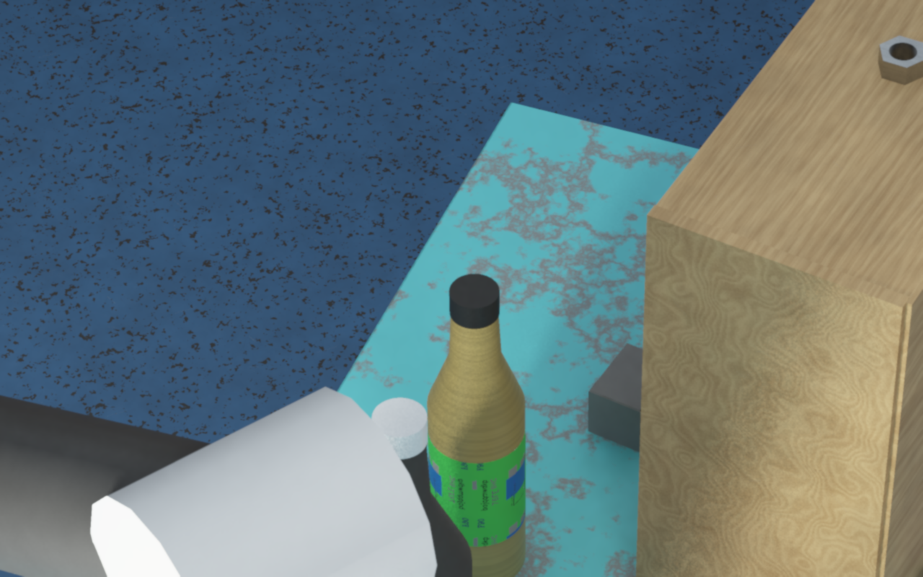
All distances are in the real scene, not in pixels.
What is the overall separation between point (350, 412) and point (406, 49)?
2206 millimetres

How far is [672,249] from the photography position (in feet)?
6.396

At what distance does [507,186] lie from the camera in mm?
2458

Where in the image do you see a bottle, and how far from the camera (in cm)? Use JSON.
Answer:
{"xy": [479, 433], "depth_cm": 208.5}

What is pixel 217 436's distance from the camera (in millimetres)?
3299

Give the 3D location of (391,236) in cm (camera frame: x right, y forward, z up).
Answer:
(-7.1, 350.0, 5.2)

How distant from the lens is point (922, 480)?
80.52 inches

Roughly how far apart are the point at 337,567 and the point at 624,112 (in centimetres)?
216.5

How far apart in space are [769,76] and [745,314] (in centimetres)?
16.1

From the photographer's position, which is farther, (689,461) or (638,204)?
(638,204)

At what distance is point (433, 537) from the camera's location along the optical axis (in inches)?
75.35

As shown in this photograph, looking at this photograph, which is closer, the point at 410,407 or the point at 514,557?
the point at 410,407

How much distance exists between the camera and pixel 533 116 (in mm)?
2513

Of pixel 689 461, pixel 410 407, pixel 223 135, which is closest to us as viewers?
pixel 410 407

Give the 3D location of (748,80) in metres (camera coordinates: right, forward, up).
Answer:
(0.305, 3.671, 0.221)

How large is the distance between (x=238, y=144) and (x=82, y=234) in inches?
8.05

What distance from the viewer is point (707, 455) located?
2.045 metres

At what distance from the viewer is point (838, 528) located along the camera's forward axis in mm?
2026
